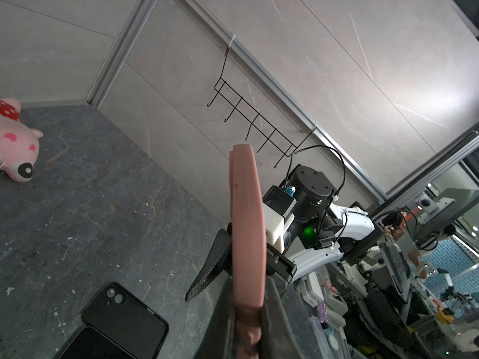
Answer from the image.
real length of the phone near x=118, y=315 = 152 millimetres
the phone near x=118, y=315 camera distance = 392 millimetres
